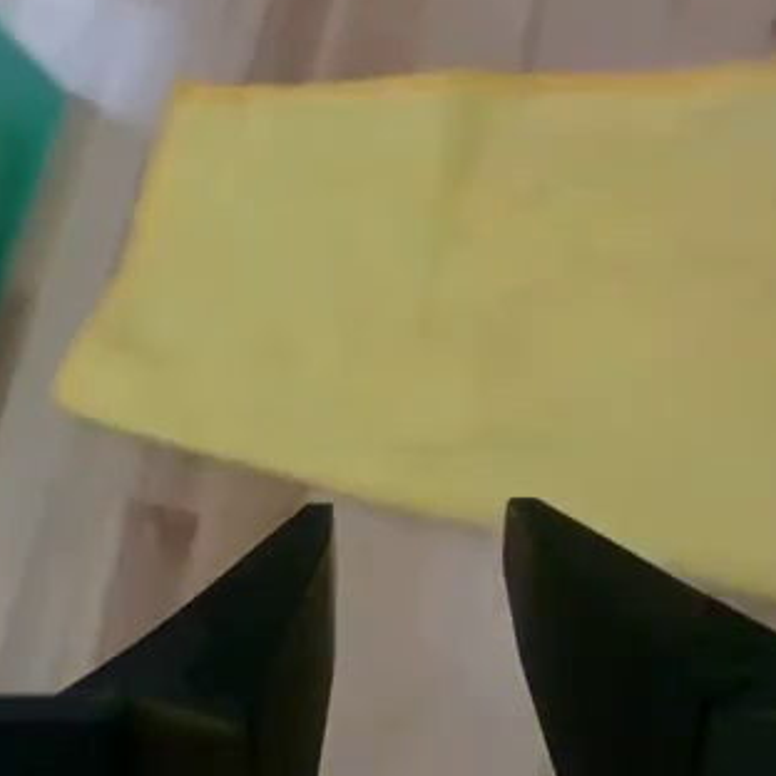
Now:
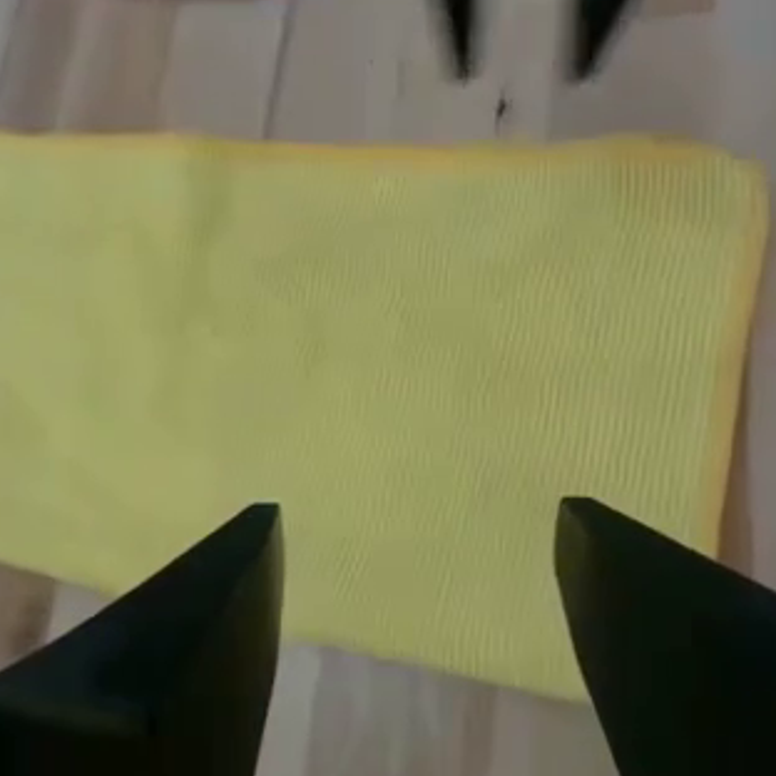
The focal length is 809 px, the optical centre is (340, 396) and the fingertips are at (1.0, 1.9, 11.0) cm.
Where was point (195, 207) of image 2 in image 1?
[461, 140]
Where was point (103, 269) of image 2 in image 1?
[365, 205]
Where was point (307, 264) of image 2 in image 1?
[574, 190]
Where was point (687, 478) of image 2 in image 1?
out of view
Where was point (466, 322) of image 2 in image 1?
[753, 237]
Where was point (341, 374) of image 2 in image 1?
[616, 293]
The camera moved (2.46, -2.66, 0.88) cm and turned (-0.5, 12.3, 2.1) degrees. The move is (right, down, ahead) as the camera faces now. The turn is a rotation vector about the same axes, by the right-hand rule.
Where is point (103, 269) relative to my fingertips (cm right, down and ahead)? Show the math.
In image 1: (365, 205)
Lens distortion: small
Without the rotation = (365, 205) rotated by (0.5, -12.3, -2.1) degrees = (182, 197)
Disparity in x = 182 − 103 = 79 px
Pixels from centre = 182 − 340 = -158 px
Depth = (focal length × move right − pixels from centre × move ahead) / disparity = (809 × 2.46 − (-158) × 0.88) / 79 = (1990.14 − (-139.04)) / 79 = 2129.18 / 79 = 27.0 cm
Right of the camera = (x − centre x) × depth / focal length = (103 − 340) × 27.0 / 809 = -7.9 cm
Down from the camera = (y − centre y) × depth / focal length = (269 − 396) × 27.0 / 809 = -4.2 cm
From the fingertips = (right, down, depth) − fingertips = (-7.9, -4.2, 27.0) − (1.0, 1.9, 11.0) = (-8.9, -6.1, 16.0) cm
Is that point where the fingertips would close? no
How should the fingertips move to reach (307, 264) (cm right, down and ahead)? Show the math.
In image 1: (574, 190)
Lens distortion: small
Without the rotation = (574, 190) rotated by (0.5, -12.3, -2.1) degrees = (387, 185)
Disparity in x = 387 − 307 = 80 px
Pixels from centre = 387 − 340 = 47 px
Depth = (focal length × move right − pixels from centre × move ahead) / disparity = (809 × 2.46 − 47 × 0.88) / 80 = (1990.14 − 41.36) / 80 = 1948.78 / 80 = 24.4 cm
Right of the camera = (x − centre x) × depth / focal length = (307 − 340) × 24.4 / 809 = -1.0 cm
Down from the camera = (y − centre y) × depth / focal length = (264 − 396) × 24.4 / 809 = -4.0 cm
From the fingertips = (right, down, depth) − fingertips = (-1.0, -4.0, 24.4) − (1.0, 1.9, 11.0) = (-2.0, -5.9, 13.4) cm
Is that point where the fingertips would close? no
